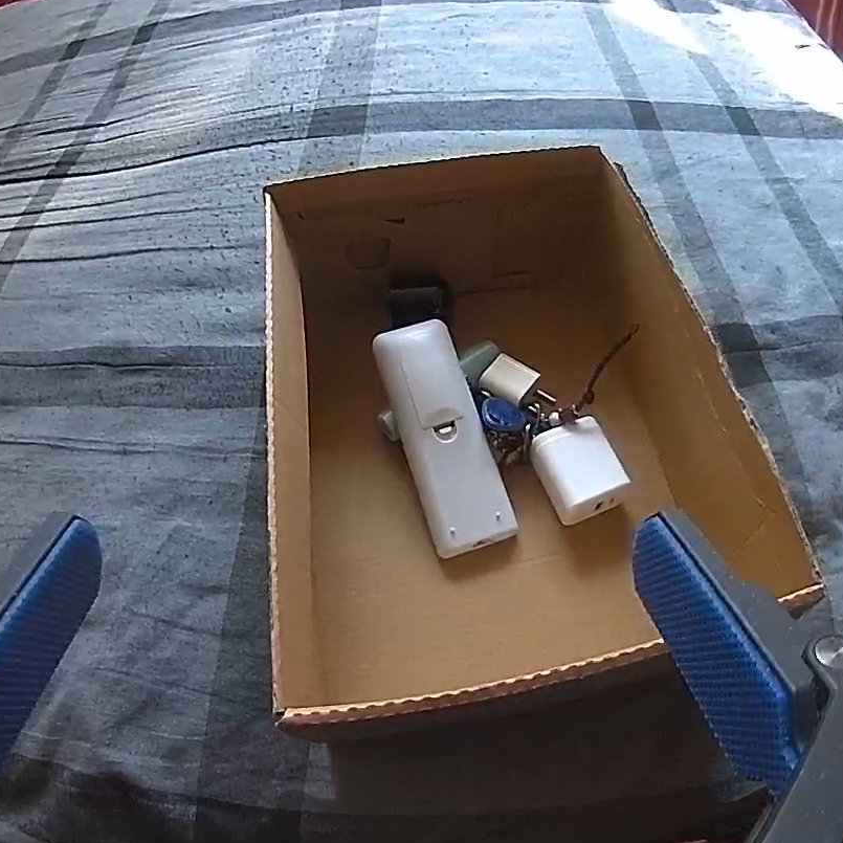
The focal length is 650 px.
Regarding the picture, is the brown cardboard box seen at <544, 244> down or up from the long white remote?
Up
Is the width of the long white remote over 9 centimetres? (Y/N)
N
